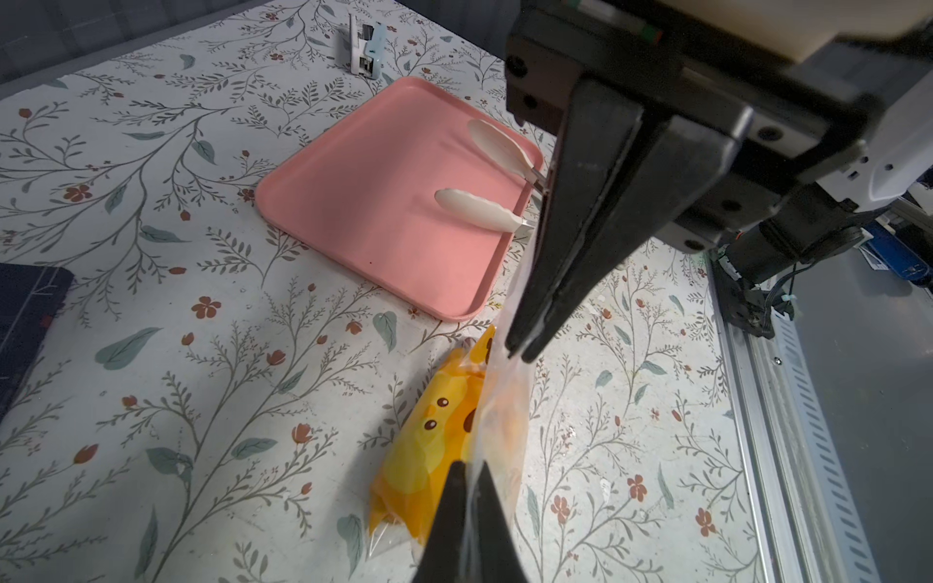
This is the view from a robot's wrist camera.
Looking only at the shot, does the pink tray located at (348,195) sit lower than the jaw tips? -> No.
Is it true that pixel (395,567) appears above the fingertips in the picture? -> No.
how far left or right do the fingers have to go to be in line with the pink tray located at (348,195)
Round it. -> Looks like 11 cm to the left.
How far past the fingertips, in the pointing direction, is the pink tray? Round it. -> 26 cm more.
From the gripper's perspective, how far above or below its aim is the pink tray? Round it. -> I'd say 2 cm up.
